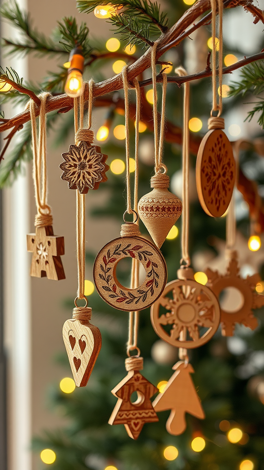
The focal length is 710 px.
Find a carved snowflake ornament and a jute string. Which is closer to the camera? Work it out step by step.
Carved snowflake ornament: pixel (84, 167), depth ≈ 71.5 cm
Jute string: pixel (185, 171), depth ≈ 88.1 cm
Depths: 71.5 < 88.1
Closer: carved snowflake ornament
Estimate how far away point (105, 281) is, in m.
0.70
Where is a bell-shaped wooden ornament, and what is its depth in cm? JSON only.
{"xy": [159, 209], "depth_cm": 70.9}
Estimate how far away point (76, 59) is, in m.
0.66
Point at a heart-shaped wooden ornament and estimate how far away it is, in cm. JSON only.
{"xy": [81, 348], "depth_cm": 72.6}
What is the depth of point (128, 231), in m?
0.70
